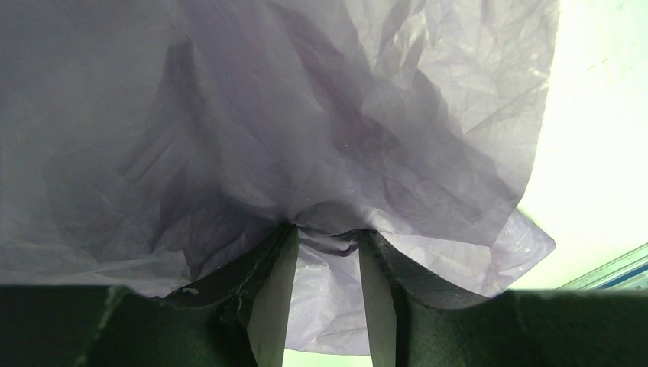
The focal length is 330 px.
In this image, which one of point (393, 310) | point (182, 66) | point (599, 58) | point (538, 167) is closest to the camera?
point (393, 310)

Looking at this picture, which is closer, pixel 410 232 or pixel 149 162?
pixel 149 162

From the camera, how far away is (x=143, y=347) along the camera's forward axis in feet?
0.123

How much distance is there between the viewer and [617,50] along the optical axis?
4.63 inches

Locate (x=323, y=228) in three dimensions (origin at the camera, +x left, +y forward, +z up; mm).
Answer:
(3, 147, -16)

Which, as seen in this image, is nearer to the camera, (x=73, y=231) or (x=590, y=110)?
(x=73, y=231)

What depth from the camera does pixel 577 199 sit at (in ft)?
0.616

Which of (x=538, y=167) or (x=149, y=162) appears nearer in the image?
(x=149, y=162)

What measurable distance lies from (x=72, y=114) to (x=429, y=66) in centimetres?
10.6

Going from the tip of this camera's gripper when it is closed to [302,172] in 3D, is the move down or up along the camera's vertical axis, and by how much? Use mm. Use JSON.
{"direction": "up", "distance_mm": 25}

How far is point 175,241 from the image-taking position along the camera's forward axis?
12.5 cm

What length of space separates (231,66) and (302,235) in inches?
3.08

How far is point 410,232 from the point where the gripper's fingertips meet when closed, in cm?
4.3

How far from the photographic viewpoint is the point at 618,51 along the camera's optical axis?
118 mm

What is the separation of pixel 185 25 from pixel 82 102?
34mm

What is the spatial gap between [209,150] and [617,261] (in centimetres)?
32.5

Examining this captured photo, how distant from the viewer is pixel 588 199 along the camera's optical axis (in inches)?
7.49

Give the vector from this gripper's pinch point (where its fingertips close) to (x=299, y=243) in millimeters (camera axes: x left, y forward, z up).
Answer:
(12, 2, -5)

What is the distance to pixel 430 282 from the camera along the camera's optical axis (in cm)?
8.2

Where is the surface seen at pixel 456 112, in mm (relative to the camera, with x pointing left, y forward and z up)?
(-47, 124, 29)

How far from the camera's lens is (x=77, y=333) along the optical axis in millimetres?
32

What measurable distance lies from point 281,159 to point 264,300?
0.052 meters

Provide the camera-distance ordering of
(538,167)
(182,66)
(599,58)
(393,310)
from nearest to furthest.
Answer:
(393,310), (182,66), (599,58), (538,167)

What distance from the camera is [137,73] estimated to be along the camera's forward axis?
0.295 feet

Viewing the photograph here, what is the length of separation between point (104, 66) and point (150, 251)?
0.066 meters

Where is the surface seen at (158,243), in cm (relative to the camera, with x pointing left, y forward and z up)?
(6.3, 12.2, -1.9)

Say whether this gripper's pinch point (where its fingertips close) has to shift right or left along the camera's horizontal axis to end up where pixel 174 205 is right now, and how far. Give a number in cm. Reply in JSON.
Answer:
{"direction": "left", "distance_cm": 5.3}
